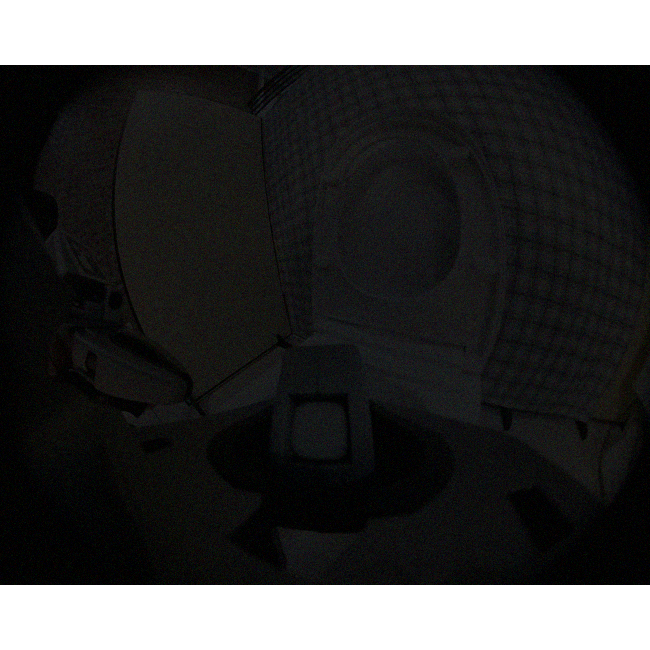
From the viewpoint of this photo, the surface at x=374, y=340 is 29.8 cm away.
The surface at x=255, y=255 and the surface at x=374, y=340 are 92.1 cm apart.
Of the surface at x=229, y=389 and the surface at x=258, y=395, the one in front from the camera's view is the surface at x=258, y=395.
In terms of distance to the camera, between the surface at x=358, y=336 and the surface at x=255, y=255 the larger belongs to the surface at x=255, y=255.
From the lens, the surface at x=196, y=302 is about 65.2 cm away.
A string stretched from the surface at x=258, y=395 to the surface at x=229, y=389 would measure 74.4 cm.
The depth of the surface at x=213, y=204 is 59.2 cm.
